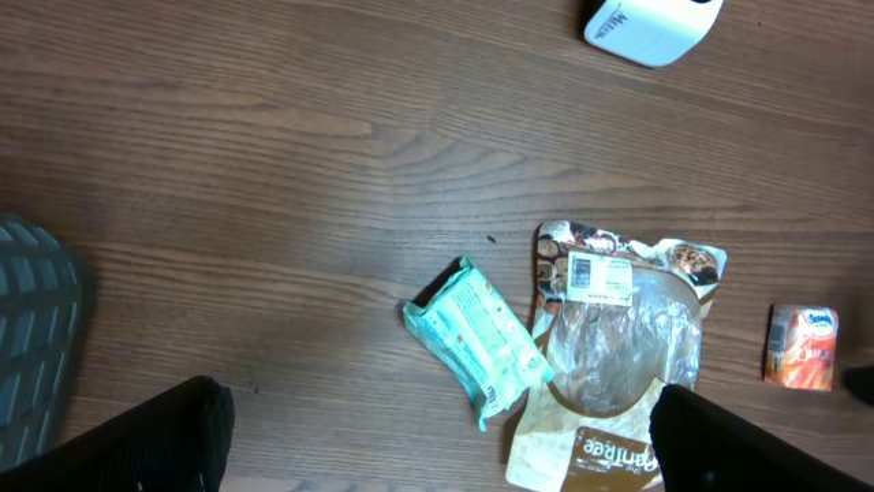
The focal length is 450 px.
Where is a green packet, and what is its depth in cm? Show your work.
Location: (466, 325)
Edge pixels: (446, 363), (512, 314)
Apparent span = √((512 - 446)² + (363 - 314)²) = 82 px
Physical span ≈ 6.4 cm
Depth = focal length × physical span / apparent span = 450 × 6.4 / 82 = 35.1 cm
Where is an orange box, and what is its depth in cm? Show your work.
Location: (799, 360)
Edge pixels: (796, 387), (805, 307)
Apparent span = √((805 - 796)² + (387 - 307)²) = 81 px
Physical span ≈ 7.4 cm
Depth = focal length × physical span / apparent span = 450 × 7.4 / 81 = 41.1 cm
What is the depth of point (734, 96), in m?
0.423
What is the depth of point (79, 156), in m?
0.314
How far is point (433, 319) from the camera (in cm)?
32.8
